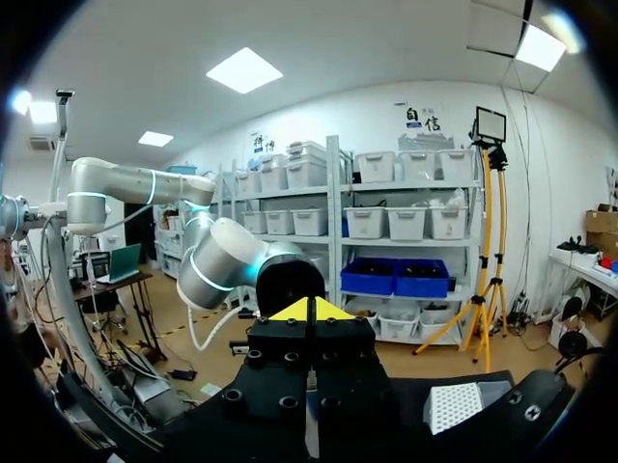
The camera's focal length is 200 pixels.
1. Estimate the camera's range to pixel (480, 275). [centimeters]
Approximately 101.8 cm
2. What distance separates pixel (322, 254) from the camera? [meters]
Approximately 1.938 m
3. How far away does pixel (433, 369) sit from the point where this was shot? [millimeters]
Approximately 1020 mm
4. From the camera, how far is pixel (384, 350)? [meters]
Approximately 1.404 m
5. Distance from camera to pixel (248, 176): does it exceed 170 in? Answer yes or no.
No
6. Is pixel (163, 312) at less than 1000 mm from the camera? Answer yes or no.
No
